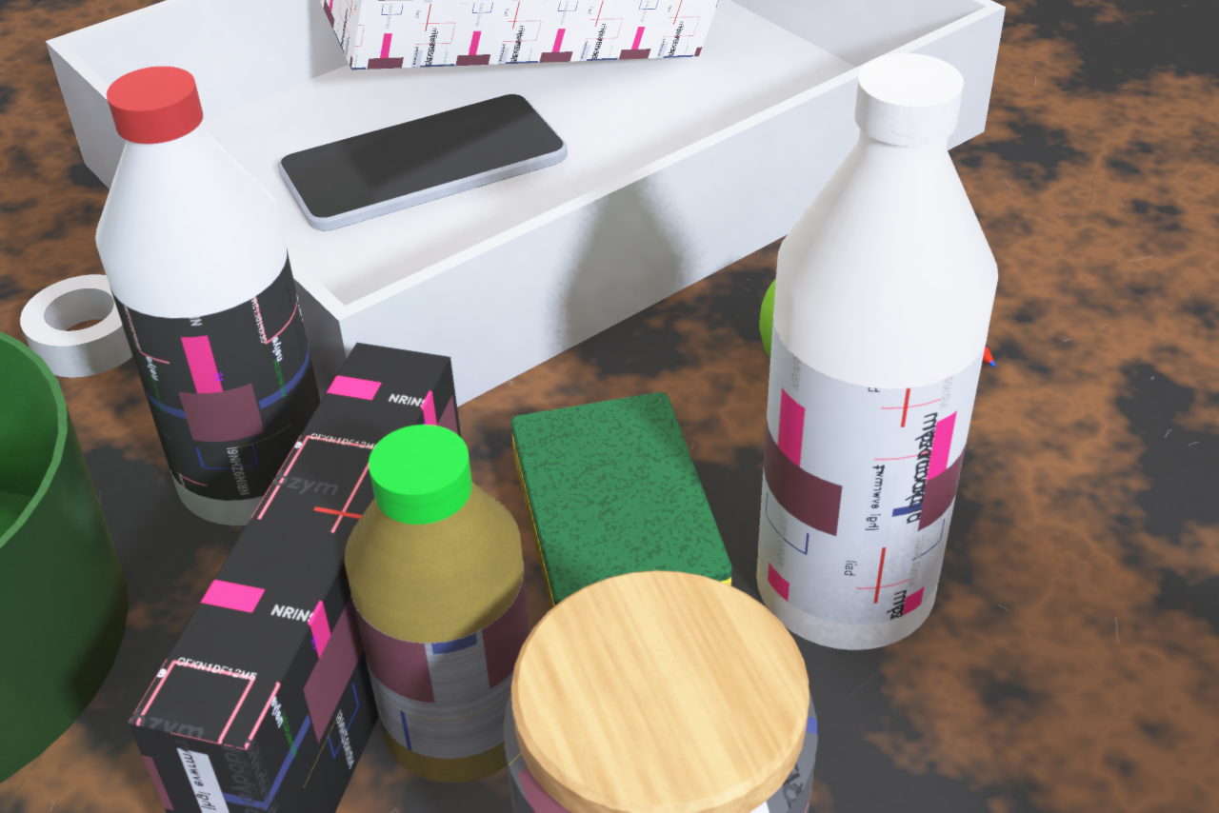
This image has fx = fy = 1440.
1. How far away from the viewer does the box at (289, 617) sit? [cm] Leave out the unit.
45.0
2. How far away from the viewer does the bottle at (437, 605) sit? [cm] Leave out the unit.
44.2
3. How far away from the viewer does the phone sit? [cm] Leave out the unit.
77.5
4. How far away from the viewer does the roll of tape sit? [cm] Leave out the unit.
69.2
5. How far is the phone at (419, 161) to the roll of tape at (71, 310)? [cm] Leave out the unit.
19.6
